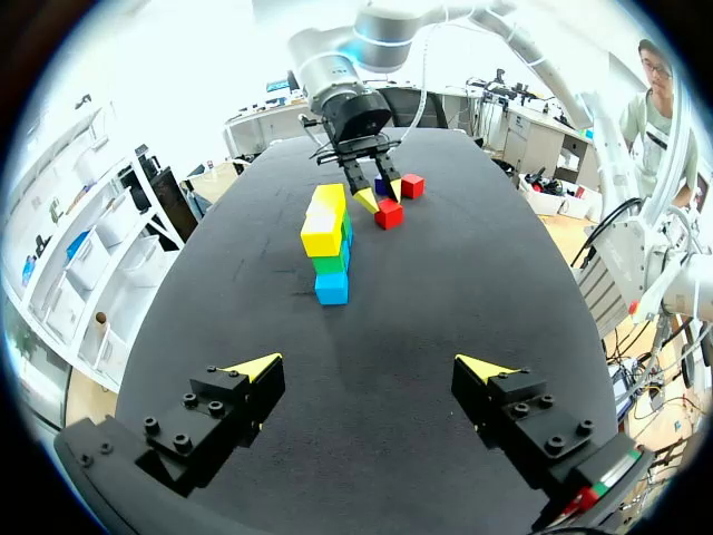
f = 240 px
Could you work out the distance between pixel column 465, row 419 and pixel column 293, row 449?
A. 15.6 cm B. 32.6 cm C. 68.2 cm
A
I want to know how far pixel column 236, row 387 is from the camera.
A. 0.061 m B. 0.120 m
A
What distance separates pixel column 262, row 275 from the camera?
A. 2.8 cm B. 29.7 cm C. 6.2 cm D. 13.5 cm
B
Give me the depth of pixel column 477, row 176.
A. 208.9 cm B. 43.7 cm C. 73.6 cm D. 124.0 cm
B
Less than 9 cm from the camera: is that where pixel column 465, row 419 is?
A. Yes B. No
B
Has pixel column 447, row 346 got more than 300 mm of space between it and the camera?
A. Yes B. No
B
